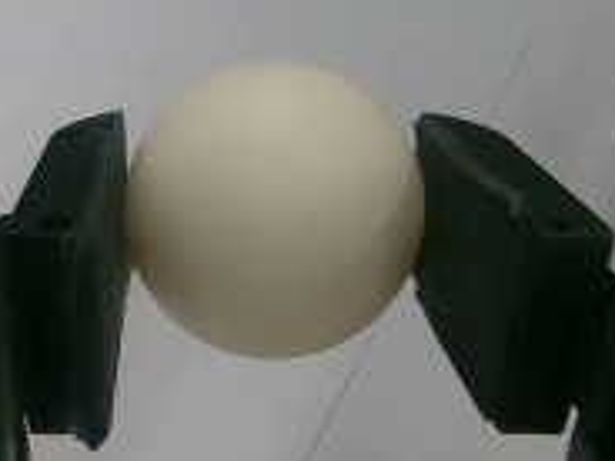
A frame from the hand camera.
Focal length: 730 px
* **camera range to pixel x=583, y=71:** 14.5 inches.
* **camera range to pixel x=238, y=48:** 13.2 inches.
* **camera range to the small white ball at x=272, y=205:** 3.6 inches.
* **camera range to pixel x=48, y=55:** 12.1 inches.
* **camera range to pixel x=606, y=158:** 13.0 inches.
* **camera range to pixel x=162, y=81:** 12.3 inches.
